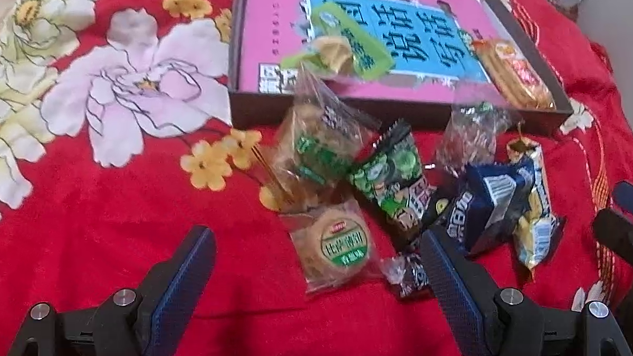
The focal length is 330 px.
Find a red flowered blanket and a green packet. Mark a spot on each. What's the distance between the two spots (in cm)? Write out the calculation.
Red flowered blanket: at (89, 141), depth ~ 16.7 cm
Green packet: at (391, 179), depth ~ 17.9 cm
Difference across the image ~ 18.6 cm
Depth difference = 17.9 - 16.7 = 1.2 cm
Straight-line distance = sqrt(difference across the image**2 + depth difference**2) = sqrt(18.6**2 + 1.2**2) = 18.6 cm
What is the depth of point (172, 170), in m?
0.17
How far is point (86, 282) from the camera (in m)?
0.14
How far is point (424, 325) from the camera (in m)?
0.16
